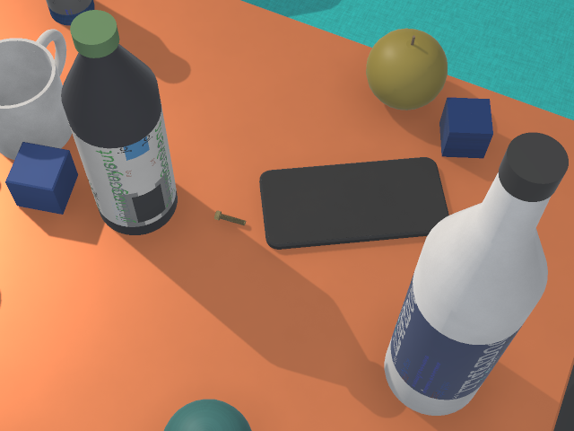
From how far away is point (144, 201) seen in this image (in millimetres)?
683

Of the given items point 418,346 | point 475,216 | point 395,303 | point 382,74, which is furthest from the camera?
point 382,74

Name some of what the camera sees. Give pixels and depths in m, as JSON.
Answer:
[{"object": "bottle", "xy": [118, 128], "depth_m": 0.593}, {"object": "block", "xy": [42, 178], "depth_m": 0.703}]

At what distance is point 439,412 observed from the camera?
646mm

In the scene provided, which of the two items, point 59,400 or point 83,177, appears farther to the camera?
point 83,177

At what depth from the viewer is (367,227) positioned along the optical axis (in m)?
0.72

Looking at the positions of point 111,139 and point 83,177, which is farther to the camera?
point 83,177

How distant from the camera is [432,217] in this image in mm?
731

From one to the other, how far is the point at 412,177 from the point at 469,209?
267mm

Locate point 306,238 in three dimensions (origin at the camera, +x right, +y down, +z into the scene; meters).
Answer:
(0.016, 0.019, 0.718)

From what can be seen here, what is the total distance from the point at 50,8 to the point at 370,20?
3.373 ft

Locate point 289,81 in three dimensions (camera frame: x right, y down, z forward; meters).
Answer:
(0.002, -0.129, 0.812)

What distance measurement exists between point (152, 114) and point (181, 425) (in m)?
0.22

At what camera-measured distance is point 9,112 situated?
0.70 m

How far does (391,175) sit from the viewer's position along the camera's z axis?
0.75 m

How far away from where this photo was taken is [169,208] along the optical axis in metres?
0.72

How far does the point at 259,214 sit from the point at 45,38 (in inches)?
9.58

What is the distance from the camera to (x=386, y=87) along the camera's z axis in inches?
29.77
